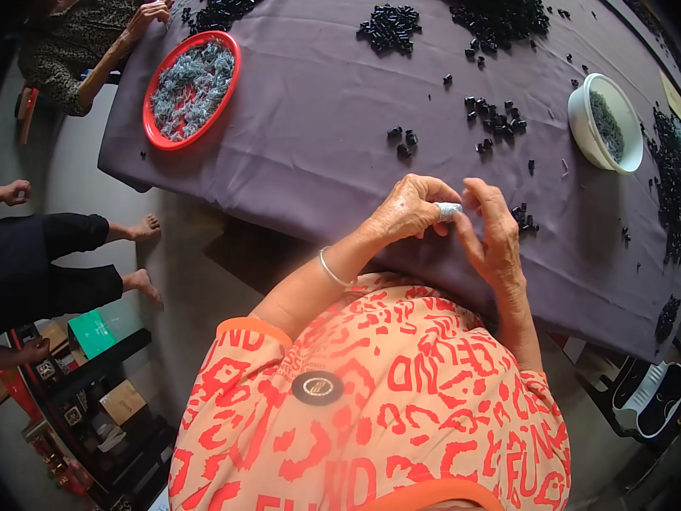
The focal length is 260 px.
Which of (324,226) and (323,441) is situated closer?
(323,441)

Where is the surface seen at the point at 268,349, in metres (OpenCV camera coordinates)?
(-0.070, 0.091, 0.236)

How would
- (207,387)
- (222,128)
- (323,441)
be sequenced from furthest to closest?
1. (222,128)
2. (207,387)
3. (323,441)

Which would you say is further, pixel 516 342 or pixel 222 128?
pixel 222 128

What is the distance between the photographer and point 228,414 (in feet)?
0.507

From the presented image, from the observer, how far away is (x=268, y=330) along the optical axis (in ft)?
0.838

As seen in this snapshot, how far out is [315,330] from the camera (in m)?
0.253

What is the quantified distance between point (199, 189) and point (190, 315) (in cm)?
98.9

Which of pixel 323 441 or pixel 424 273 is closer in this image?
pixel 323 441

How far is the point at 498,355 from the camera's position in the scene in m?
0.211

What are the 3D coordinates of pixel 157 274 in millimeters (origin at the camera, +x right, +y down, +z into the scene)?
(-893, 86, 1055)

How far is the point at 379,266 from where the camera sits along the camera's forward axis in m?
0.364

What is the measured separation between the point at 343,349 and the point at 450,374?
0.098 meters

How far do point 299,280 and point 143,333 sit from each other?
147.3cm

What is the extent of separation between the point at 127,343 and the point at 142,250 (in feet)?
2.425

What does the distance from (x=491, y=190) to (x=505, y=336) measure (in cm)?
19.3

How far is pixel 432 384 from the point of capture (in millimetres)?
189

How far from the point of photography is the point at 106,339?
116.2cm

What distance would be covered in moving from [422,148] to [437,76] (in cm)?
12.2

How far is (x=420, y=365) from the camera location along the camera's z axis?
8.08 inches

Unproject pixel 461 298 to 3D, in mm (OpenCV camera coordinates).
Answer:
(183, 63, 364)

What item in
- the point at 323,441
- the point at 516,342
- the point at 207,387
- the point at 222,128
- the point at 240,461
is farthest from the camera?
the point at 222,128

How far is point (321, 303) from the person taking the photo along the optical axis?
290 millimetres
